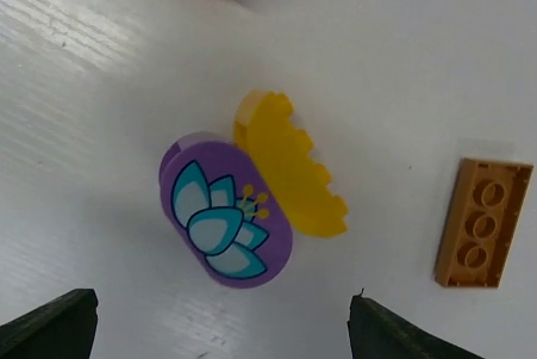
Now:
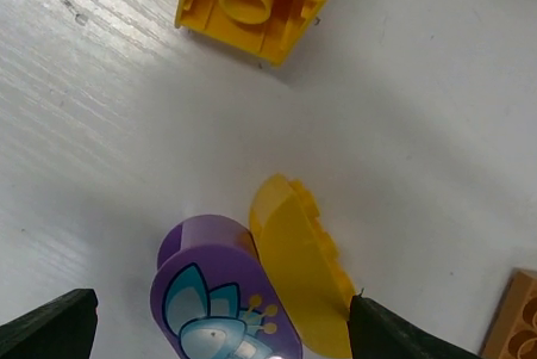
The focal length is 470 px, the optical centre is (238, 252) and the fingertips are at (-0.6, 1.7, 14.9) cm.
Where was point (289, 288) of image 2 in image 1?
[276, 177]
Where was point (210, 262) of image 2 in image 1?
[207, 158]
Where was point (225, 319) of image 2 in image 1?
[225, 208]
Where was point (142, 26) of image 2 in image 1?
out of view
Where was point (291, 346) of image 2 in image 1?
[282, 229]
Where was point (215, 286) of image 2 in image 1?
[213, 179]
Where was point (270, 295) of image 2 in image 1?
[260, 184]
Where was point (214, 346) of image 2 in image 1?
[218, 234]
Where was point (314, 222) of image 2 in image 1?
[290, 120]
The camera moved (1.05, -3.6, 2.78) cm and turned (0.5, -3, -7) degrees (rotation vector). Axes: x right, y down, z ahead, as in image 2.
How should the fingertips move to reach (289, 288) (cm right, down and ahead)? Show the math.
Same point in image 1: (276, 177)
Lens distortion: small
Without the rotation = (276, 177) rotated by (-0.5, 3, 7) degrees = (309, 187)
Shift in y = 187 − 288 = -101 px
Pixels from centre = 187 − 252 = -65 px
Depth = (focal length × move down − pixels from centre × move ahead) / shift = (470 × (-3.6) − (-65) × 2.78) / (-101) = (-1692 − (-180.7)) / (-101) = -1511.3 / (-101) = 15.0 cm
Right of the camera = (x − centre x) × depth / focal length = (289 − 238) × 15.0 / 470 = 1.6 cm
Down from the camera = (y − centre y) × depth / focal length = (288 − 252) × 15.0 / 470 = 1.1 cm
From the fingertips = (right, down, depth) − fingertips = (1.6, 1.1, 15.0) − (-0.6, 1.7, 14.9) = (2.2, -0.6, 0.1) cm
Between the fingers? maybe
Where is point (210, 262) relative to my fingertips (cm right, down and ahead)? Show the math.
Same point in image 1: (207, 158)
Lens distortion: small
Without the rotation = (207, 158) rotated by (-0.5, 3, 7) degrees = (243, 161)
Shift in y = 161 − 262 = -101 px
Pixels from centre = 161 − 252 = -91 px
Depth = (focal length × move down − pixels from centre × move ahead) / shift = (470 × (-3.6) − (-91) × 2.78) / (-101) = (-1692 − (-252.98)) / (-101) = -1439.02 / (-101) = 14.2 cm
Right of the camera = (x − centre x) × depth / focal length = (210 − 238) × 14.2 / 470 = -0.8 cm
Down from the camera = (y − centre y) × depth / focal length = (262 − 252) × 14.2 / 470 = 0.3 cm
From the fingertips = (right, down, depth) − fingertips = (-0.8, 0.3, 14.2) − (-0.6, 1.7, 14.9) = (-0.2, -1.4, -0.7) cm
Between the fingers? maybe
